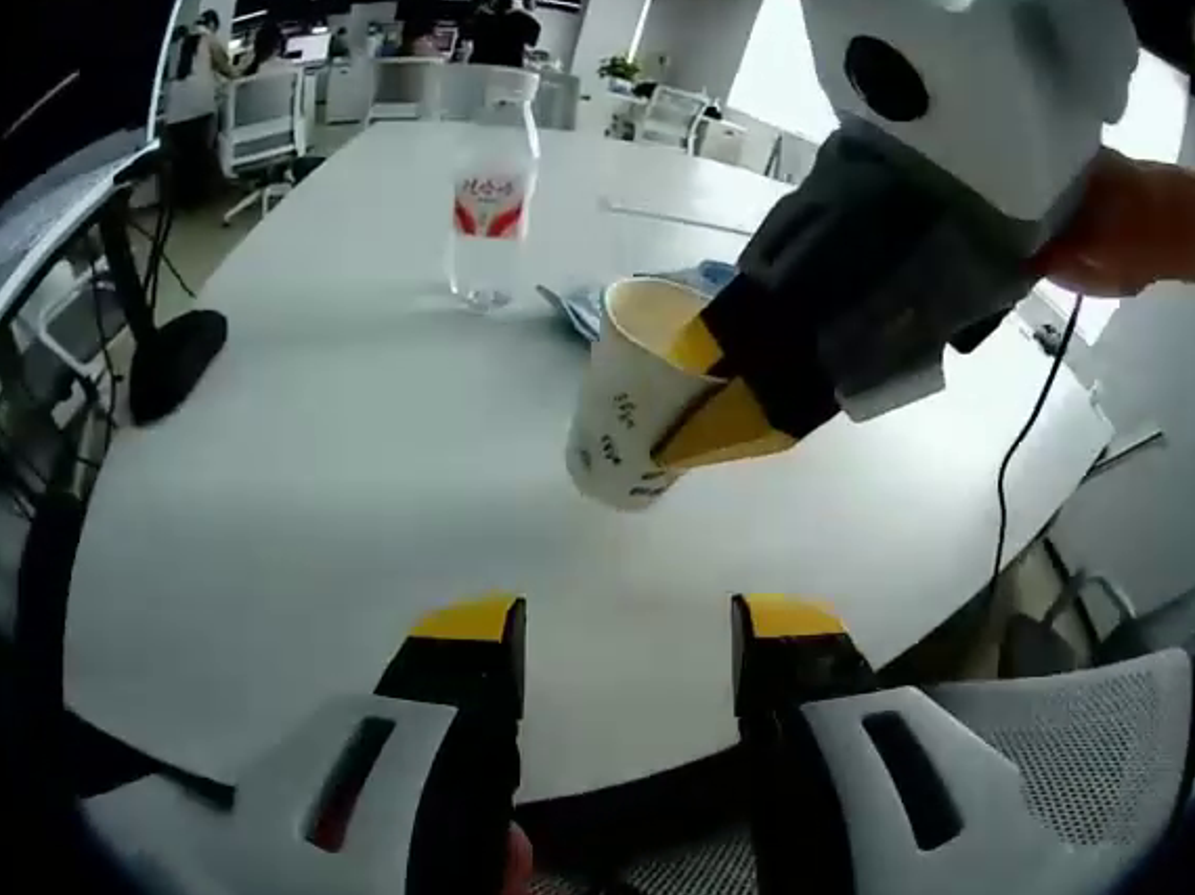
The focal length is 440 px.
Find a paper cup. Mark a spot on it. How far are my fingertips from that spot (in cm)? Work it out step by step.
Where the fingertips would meet: pixel (621, 576), depth ≈ 12.4 cm
Paper cup: pixel (638, 393), depth ≈ 14.3 cm
Forward = object depth - fingertip depth = 14.3 - 12.4 = 1.9 cm
Right of the fingertips ≈ 0.5 cm
Down from the fingertips ≈ -5.5 cm
Total distance = √(forward² + right² + down²) = √(1.9² + 0.5² + (-5.5)²) = 5.8 cm
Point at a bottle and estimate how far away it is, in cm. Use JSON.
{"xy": [497, 166], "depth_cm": 23.4}
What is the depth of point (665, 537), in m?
0.212
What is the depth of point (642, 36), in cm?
409.5
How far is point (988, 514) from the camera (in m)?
0.294
